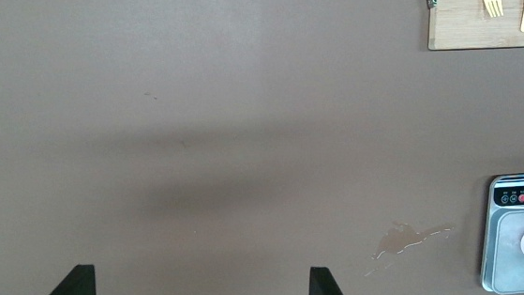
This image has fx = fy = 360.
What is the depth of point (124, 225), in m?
0.559
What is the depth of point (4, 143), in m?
0.521
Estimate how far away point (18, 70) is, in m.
0.502
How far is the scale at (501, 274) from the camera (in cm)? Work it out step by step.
Real size ≈ 19.8 cm
Edge pixels: (502, 176), (502, 293)
Size in pixels = 293 − 176 = 117 px
Distance = focal length × real size / size in pixels = 360 × 19.8 / 117 = 60.9 cm
